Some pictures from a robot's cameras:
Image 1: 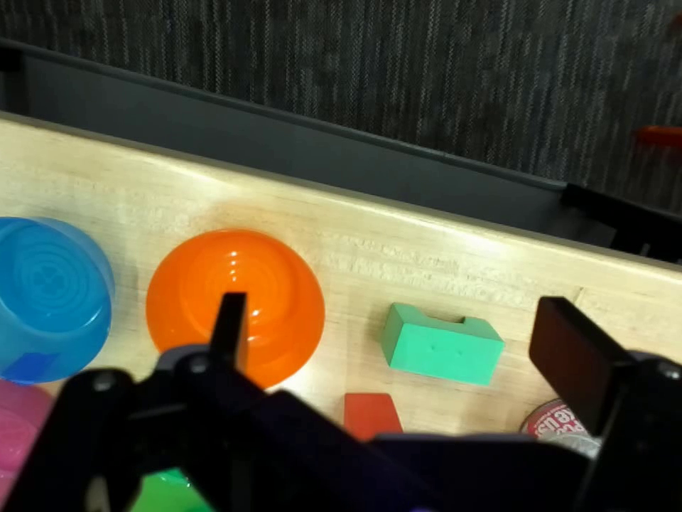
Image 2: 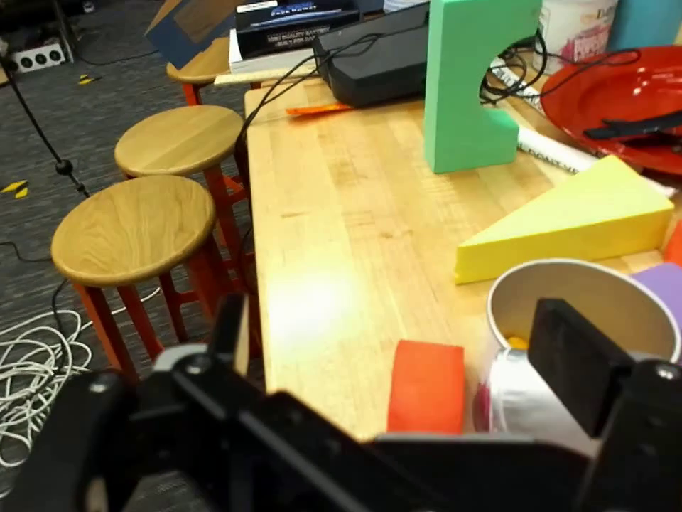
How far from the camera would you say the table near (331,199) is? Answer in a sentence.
Seen from the camera, the table near (331,199) lies at a depth of 0.490m.
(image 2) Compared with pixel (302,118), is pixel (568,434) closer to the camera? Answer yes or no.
yes
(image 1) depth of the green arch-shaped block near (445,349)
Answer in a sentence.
The camera is separated from the green arch-shaped block near (445,349) by 0.374m.
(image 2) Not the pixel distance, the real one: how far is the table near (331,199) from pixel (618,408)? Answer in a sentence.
The straight-line distance between the table near (331,199) and pixel (618,408) is 0.402m.
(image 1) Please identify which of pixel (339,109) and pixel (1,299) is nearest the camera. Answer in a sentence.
Between pixel (1,299) and pixel (339,109), the nearer to the camera turns out to be pixel (1,299).
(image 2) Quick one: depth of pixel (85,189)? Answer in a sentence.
The depth of pixel (85,189) is 2.359m.
